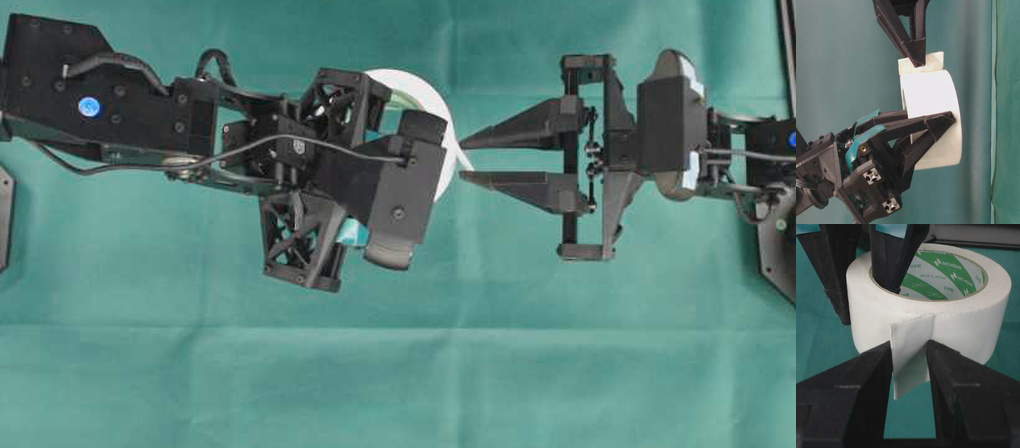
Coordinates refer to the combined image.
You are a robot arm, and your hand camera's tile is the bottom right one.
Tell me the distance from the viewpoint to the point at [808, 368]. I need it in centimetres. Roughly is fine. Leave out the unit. 39
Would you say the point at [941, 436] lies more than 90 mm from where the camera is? Yes
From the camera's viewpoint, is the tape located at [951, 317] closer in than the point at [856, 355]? Yes
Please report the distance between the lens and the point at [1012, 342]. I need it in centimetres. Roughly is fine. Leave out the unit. 45
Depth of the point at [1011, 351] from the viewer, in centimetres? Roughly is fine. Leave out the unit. 44
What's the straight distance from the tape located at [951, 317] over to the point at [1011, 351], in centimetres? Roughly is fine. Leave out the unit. 32
